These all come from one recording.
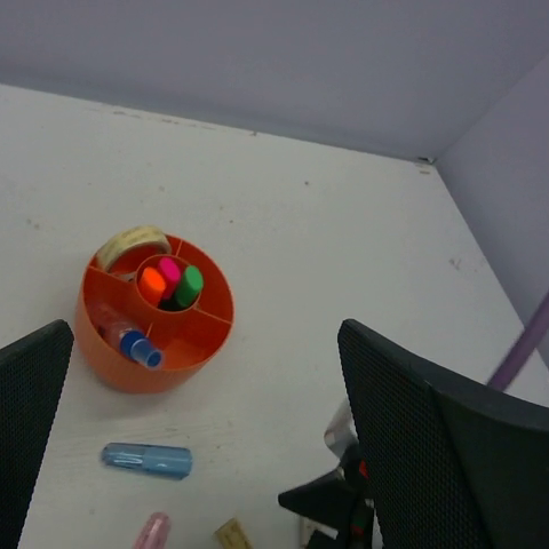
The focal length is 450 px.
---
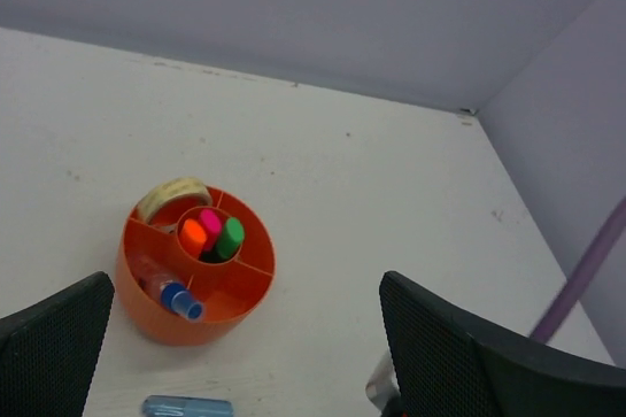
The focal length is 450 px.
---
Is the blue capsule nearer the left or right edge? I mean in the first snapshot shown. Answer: left
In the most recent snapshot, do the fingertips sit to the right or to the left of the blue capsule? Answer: right
